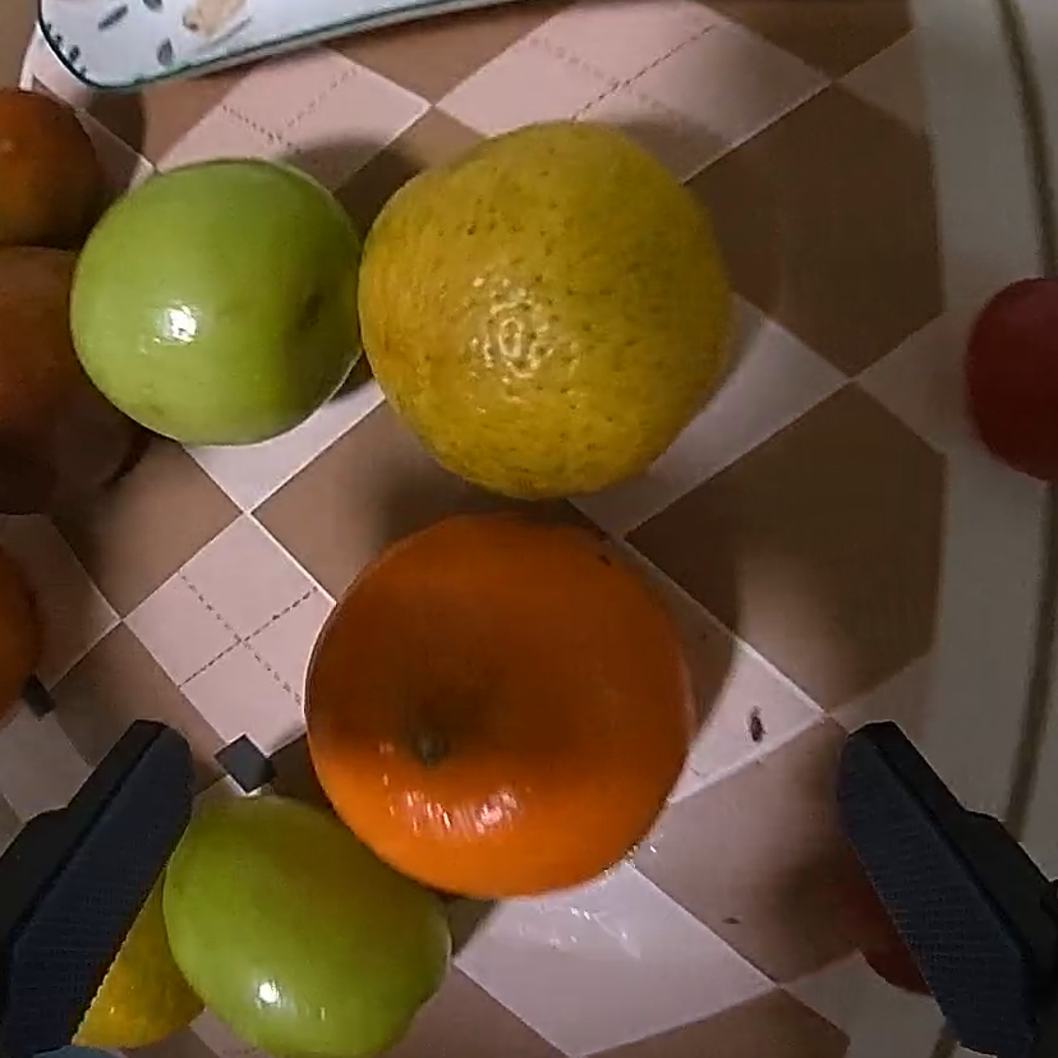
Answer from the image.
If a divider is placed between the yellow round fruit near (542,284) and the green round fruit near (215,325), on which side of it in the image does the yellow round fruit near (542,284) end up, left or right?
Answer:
Right.
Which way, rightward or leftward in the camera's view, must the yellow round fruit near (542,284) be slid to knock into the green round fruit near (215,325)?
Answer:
Leftward.
